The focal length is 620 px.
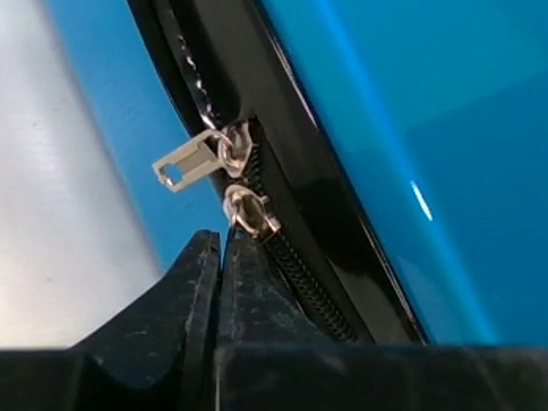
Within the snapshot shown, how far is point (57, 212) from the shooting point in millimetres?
248

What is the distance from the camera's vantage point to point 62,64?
261mm

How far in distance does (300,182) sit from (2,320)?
153mm

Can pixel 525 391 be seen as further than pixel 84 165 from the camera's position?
No

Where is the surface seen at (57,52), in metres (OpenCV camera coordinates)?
(-0.094, -0.066, 0.261)

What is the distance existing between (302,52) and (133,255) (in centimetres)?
16.0

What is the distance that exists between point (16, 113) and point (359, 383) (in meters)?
0.242

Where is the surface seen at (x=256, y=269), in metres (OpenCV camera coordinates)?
(-0.003, 0.011, 0.112)

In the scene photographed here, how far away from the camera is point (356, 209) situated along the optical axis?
0.406 feet

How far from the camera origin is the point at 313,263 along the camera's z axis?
0.460 feet

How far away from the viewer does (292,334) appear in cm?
8.8

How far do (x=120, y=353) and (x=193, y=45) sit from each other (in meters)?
0.086

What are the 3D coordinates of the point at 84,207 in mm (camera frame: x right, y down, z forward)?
(-79, 1, 254)

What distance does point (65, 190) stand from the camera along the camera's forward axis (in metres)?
0.251

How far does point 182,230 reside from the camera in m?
0.179

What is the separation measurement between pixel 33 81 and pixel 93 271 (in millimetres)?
83

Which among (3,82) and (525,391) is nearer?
(525,391)

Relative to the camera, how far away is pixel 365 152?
12.1 cm

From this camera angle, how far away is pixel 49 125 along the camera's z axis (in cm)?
25.3
